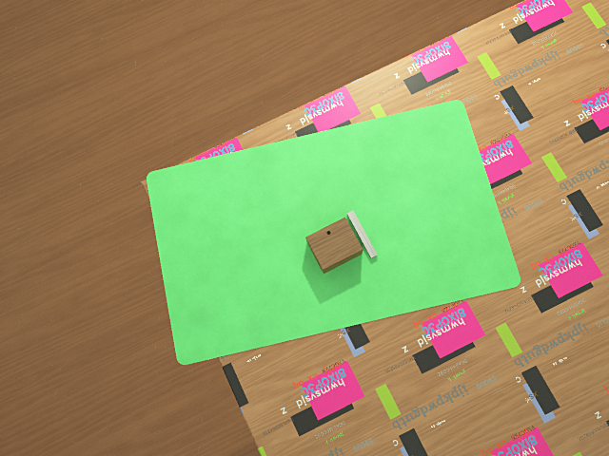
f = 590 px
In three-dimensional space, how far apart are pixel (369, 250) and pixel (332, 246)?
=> About 2.5 inches
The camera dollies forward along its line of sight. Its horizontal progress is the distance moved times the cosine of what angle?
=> About 76°
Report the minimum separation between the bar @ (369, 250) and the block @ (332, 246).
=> About 0.3 inches
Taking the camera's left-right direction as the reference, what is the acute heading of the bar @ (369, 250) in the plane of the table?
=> About 63°
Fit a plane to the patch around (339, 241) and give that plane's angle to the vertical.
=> About 90°
